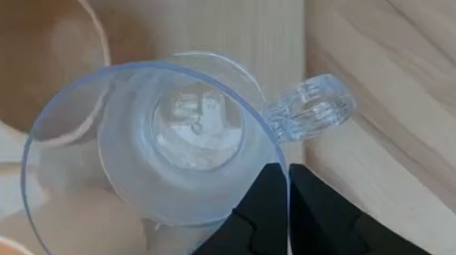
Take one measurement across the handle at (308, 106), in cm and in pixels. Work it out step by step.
True size ~ 1.9 cm
Opposite edges: (298, 85), (320, 130)
Size in pixels = sqrt((320 - 298)**2 + (130 - 85)**2) = 50 px
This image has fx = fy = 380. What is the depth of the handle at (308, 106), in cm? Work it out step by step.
Distance = focal length * true size / size in pixels = 380 * 1.9 / 50 = 14.4 cm
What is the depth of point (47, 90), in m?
0.23
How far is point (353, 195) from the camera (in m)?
0.27
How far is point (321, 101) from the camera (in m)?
0.14
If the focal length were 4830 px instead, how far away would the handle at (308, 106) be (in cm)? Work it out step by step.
Distance = focal length * true size / size in pixels = 4830 * 1.9 / 50 = 183.5 cm
